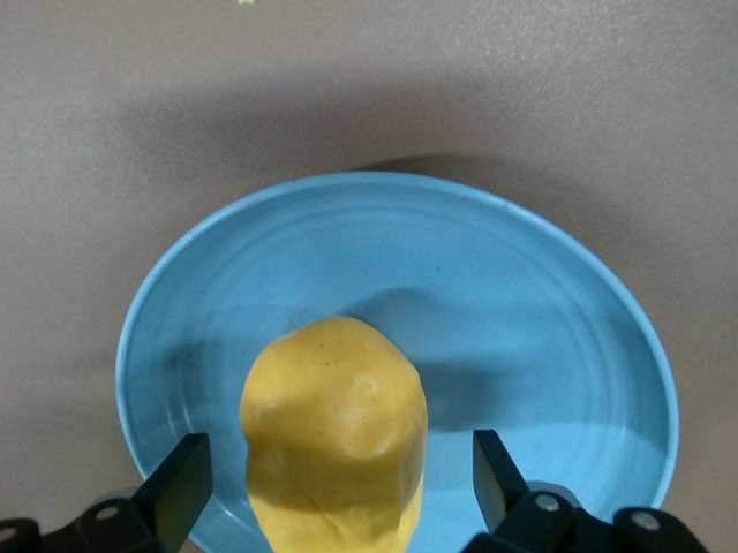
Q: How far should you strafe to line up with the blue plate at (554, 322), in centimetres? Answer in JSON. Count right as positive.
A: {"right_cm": 7.2}
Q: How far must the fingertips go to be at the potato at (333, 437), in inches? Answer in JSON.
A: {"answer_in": 1.6}
